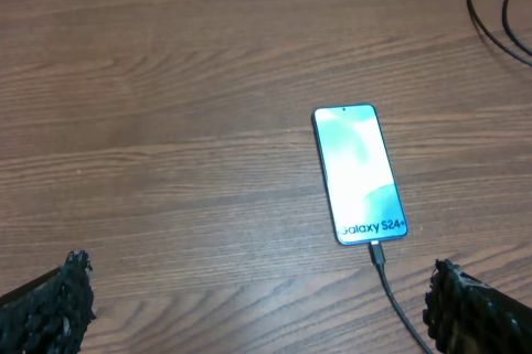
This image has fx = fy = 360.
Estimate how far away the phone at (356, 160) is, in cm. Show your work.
Physical span ≈ 15.5 cm
Edge pixels: (345, 106), (373, 239)
Span in pixels = sqrt((373 - 345)^2 + (239 - 106)^2) = 136 px
Depth = focal length * physical span / span in pixels = 360 * 15.5 / 136 = 41.0 cm
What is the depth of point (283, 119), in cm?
41.9
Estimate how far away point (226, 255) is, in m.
0.355
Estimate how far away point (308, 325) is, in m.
0.335
